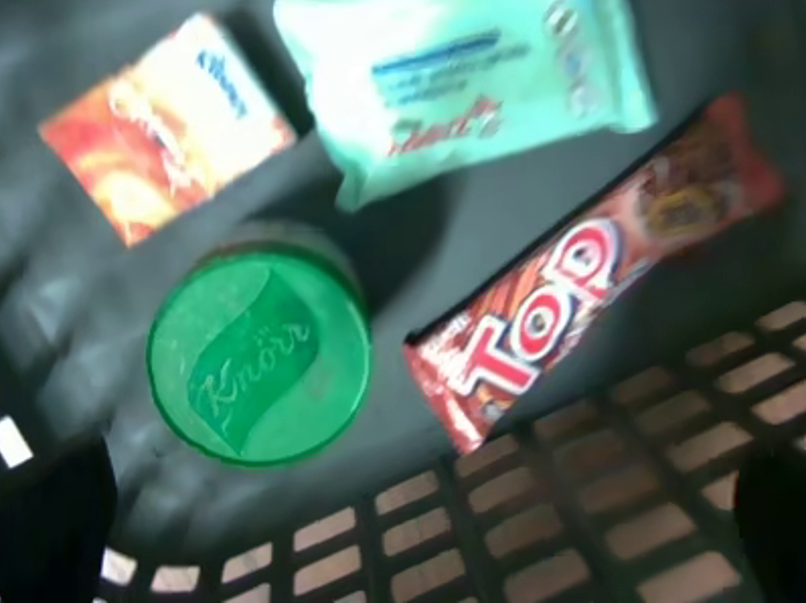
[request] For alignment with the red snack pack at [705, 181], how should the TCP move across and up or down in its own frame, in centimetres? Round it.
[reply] right: 12 centimetres; down: 3 centimetres
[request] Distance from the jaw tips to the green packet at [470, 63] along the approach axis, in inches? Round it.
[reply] approx. 7 inches
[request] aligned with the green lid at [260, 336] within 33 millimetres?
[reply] no
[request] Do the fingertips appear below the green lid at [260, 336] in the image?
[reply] yes
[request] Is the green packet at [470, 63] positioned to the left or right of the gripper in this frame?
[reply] right
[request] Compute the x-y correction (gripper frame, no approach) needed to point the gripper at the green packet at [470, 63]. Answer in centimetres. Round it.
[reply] right: 2 centimetres; up: 2 centimetres
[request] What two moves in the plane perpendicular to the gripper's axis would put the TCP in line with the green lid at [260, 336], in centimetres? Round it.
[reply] left: 5 centimetres; down: 4 centimetres
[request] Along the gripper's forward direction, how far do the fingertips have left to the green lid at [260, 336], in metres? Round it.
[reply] approx. 0.09 metres
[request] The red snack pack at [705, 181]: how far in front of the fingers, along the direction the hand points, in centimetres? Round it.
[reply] approx. 19 centimetres
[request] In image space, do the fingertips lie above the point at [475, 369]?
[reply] no
